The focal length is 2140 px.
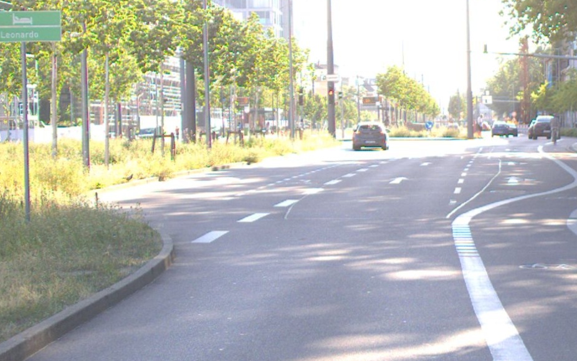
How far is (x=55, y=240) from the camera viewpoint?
23.8 meters

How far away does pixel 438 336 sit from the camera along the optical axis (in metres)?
15.5

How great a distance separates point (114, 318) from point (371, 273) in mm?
5608

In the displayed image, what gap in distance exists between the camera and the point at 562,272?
2264 centimetres

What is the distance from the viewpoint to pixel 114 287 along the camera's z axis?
18.7m

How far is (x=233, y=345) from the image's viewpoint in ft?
48.8

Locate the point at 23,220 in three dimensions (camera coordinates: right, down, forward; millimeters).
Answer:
(-3398, 507, 27654)

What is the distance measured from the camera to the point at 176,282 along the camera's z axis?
68.2 feet

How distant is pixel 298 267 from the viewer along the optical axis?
2308cm

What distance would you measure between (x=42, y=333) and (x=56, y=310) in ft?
5.71

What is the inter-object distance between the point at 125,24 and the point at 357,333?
3664 cm

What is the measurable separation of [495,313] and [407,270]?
5.40m

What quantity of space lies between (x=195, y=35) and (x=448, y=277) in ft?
135

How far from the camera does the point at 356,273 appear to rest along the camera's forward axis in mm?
22104

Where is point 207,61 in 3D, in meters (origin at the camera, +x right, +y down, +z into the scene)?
(-2.78, -4.05, 73.44)

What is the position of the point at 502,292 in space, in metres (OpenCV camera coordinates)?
(1.98, 1.02, 19.73)

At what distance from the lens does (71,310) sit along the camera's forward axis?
1642cm

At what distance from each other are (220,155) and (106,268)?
41106mm
